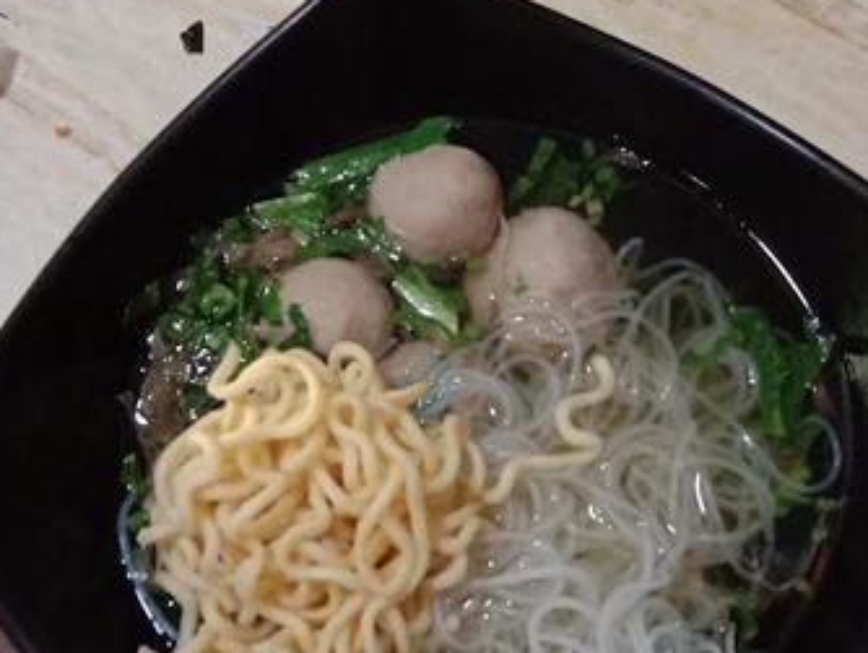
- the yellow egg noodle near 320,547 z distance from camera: 34.4 centimeters
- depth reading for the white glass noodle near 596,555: 36.0 centimeters
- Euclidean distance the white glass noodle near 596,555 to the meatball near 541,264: 5.8 centimeters
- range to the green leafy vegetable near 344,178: 38.9 centimeters
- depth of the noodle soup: 35.4 centimeters
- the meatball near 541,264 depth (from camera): 36.8 centimeters
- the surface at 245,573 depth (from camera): 33.9 centimeters
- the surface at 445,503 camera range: 35.1 centimeters
